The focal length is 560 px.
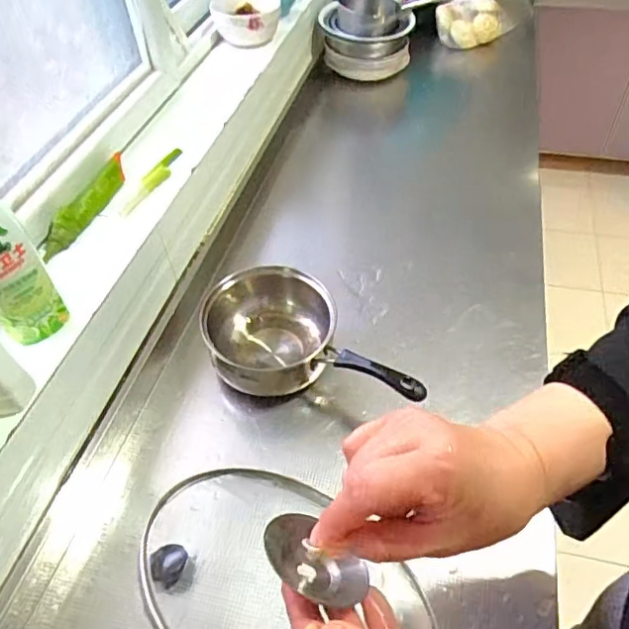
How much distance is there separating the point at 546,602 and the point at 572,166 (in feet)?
5.901

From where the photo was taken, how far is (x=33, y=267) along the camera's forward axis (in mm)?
555

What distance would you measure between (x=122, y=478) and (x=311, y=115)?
981 millimetres

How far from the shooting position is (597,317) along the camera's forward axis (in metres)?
1.664

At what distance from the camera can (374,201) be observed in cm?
160.5

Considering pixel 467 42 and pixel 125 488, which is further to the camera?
pixel 467 42

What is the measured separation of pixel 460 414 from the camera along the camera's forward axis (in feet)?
2.270

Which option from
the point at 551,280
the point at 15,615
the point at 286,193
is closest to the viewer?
the point at 15,615

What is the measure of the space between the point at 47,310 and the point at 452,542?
1.577 ft

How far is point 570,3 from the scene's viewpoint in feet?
5.331

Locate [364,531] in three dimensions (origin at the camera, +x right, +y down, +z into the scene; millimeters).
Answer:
(25, 110, 283)

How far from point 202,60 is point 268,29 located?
0.466ft

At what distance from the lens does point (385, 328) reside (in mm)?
798

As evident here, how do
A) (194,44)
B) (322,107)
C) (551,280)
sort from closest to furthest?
(194,44), (322,107), (551,280)

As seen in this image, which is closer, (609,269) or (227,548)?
(227,548)

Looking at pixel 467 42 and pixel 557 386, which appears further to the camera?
pixel 467 42

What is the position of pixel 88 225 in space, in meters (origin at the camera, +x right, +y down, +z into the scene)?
(-0.295, -0.117, 0.736)

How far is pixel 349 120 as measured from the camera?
1.385 m

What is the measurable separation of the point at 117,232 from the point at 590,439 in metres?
0.624

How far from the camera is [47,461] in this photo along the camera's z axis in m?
0.675

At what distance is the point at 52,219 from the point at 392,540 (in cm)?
59.1

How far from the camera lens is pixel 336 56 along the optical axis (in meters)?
1.224

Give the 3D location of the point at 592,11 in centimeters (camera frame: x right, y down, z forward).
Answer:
(84.2, -91.6, 165.4)
